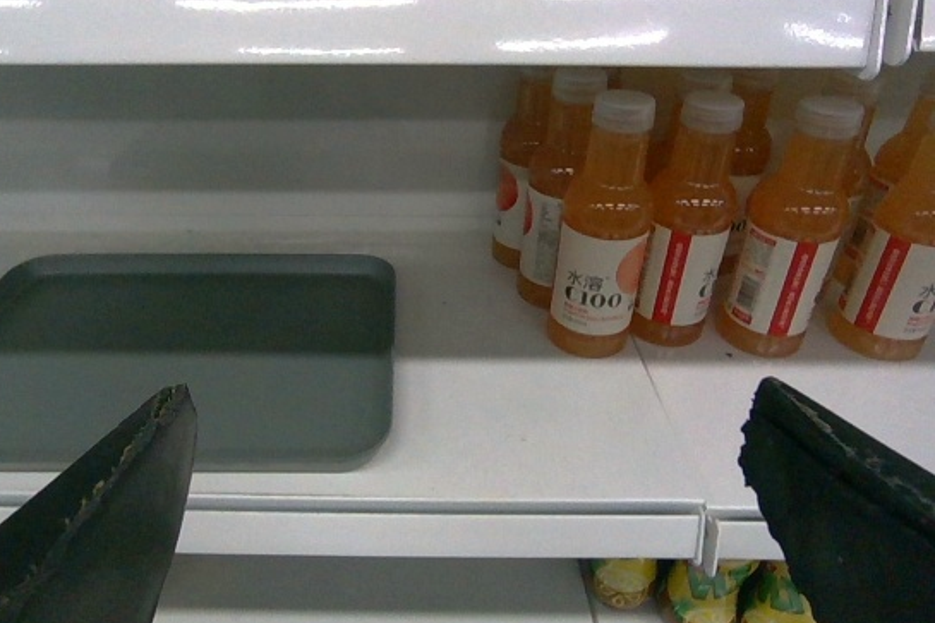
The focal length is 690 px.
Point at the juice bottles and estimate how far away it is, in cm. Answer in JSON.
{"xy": [659, 247], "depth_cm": 49.7}
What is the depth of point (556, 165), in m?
0.523
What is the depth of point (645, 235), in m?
0.480
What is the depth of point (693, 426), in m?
0.463
